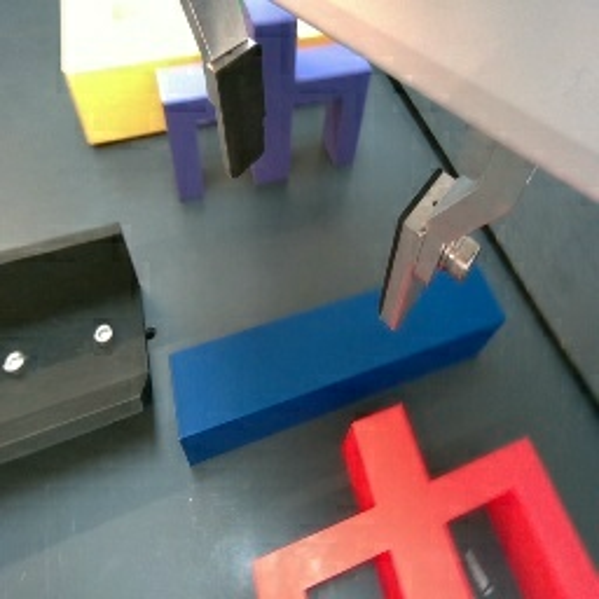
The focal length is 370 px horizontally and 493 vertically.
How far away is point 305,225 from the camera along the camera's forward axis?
0.962 feet

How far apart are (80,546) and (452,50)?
0.225 metres

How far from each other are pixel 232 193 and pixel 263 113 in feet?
0.455

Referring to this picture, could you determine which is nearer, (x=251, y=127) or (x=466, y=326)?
(x=251, y=127)

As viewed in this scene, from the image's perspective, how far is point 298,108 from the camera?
35.7cm

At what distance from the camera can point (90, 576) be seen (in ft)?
0.595

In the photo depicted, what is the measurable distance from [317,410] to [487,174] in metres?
0.152

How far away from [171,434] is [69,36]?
24.9cm

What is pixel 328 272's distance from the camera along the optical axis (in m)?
0.275

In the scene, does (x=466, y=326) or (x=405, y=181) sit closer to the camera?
(x=466, y=326)

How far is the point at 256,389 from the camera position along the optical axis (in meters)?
0.192

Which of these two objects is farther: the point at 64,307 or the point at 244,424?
the point at 64,307

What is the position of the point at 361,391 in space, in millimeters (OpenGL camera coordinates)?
(42, -43, -224)

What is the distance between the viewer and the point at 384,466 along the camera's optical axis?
0.614ft

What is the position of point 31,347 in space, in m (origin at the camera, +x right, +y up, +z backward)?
(-0.162, -0.022, -0.224)

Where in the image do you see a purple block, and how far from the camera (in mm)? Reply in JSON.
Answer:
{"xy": [272, 106], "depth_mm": 268}

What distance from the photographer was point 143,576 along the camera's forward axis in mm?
183

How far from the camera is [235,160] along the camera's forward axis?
0.553ft
